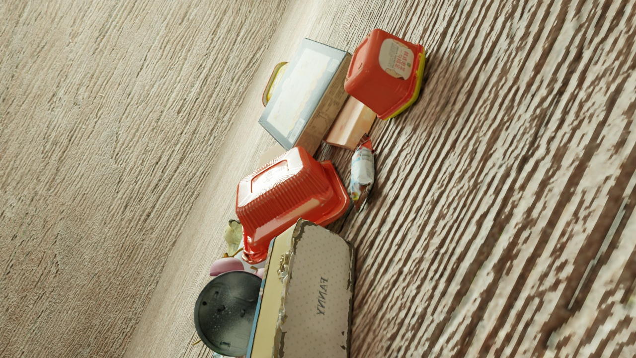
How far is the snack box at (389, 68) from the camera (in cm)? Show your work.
Edges: (411, 42), (381, 119)
True size ≈ 10.4 cm
Apparent size = √((411 - 381)² + (119 - 42)²) = 83 px
Focal length ≈ 460 px
Distance = focal length · true size / apparent size = 460 · 10.4 / 83 = 57.6 cm
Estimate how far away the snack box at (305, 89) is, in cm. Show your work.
Edges: (339, 49), (284, 148)
True size ≈ 19.5 cm
Apparent size = √((339 - 284)² + (148 - 49)²) = 113 px
Distance = focal length · true size / apparent size = 460 · 19.5 / 113 = 79.4 cm
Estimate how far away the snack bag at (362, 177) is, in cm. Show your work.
Edges: (364, 134), (359, 212)
True size ≈ 9.8 cm
Apparent size = √((364 - 359)² + (212 - 134)²) = 78 px
Distance = focal length · true size / apparent size = 460 · 9.8 / 78 = 57.8 cm
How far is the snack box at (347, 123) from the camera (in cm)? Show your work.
Edges: (361, 102), (334, 145)
True size ≈ 8.0 cm
Apparent size = √((361 - 334)² + (145 - 102)²) = 51 px
Distance = focal length · true size / apparent size = 460 · 8.0 / 51 = 72.2 cm
